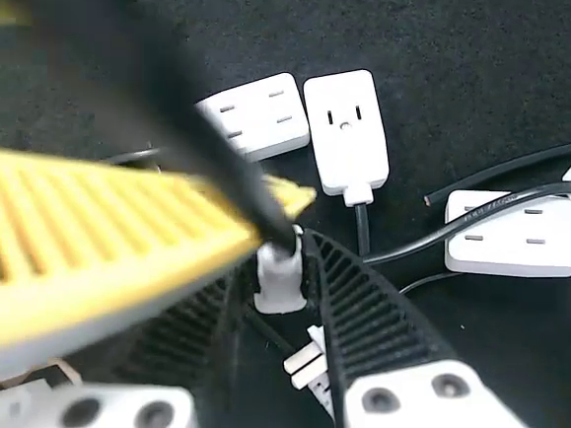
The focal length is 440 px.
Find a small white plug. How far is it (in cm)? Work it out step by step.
Location: (279, 272)
Edges: (257, 271), (302, 268)
Size in pixels = √((302 - 257)² + (271 - 268)²) = 45 px
Real size ≈ 1.2 cm
Depth = focal length × real size / size in pixels = 440 × 1.2 / 45 = 11.7 cm
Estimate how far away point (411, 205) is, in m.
0.191
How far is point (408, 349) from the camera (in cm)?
8.8
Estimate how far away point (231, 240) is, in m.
0.074
